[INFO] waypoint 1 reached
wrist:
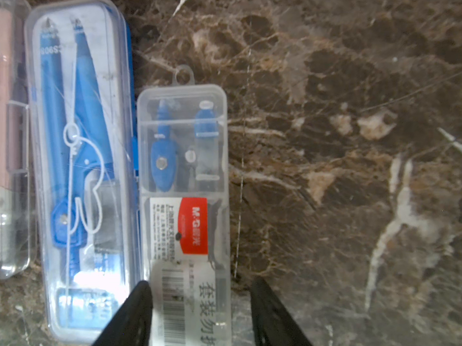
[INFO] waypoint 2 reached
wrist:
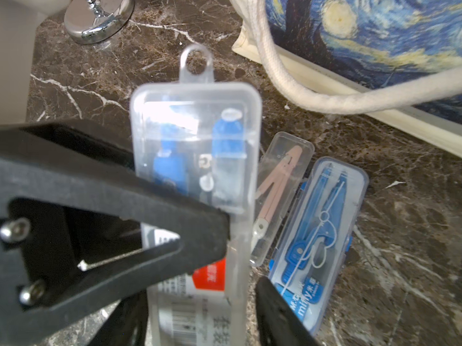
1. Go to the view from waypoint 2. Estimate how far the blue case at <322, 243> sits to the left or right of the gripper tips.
11.3 cm right
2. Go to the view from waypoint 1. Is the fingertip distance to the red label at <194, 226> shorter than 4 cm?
yes
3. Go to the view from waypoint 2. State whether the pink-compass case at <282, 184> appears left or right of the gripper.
right
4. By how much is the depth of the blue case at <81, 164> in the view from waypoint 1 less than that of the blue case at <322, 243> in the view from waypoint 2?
9.5 cm
